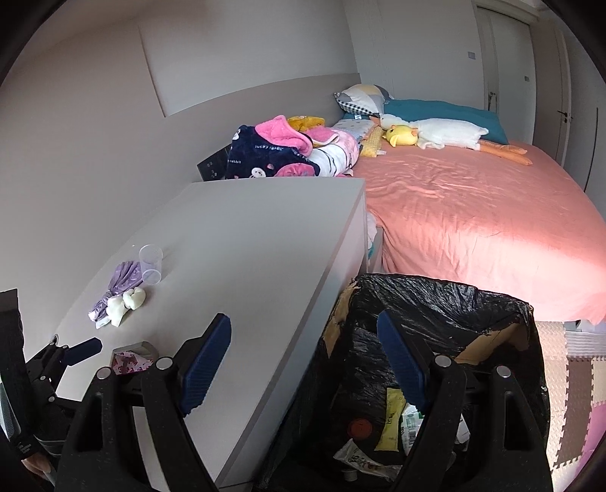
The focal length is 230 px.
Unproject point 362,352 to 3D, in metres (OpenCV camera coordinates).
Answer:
(0.107, 0.181, 0.397)

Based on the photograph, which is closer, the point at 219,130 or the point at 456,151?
the point at 219,130

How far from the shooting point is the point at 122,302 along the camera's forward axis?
0.844 ft

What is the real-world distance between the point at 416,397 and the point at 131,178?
2.083 feet

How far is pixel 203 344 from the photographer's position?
0.279ft

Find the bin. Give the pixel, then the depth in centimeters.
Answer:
(435, 303), 31.5 centimeters

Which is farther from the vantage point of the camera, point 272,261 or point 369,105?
point 369,105

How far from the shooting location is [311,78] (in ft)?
3.679

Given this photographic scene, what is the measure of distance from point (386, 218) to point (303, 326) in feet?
2.135

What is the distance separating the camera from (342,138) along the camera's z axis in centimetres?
90.1

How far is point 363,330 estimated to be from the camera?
0.412 meters

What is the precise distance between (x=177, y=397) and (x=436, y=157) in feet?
4.619

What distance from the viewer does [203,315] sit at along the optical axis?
0.247 metres

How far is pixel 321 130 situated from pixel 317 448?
0.998 meters

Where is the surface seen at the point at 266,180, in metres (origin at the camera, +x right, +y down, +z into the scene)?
(-0.082, -0.162, 0.481)

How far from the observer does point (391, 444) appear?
285 millimetres

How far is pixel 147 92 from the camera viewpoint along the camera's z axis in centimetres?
38.0

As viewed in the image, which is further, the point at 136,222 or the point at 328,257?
the point at 136,222
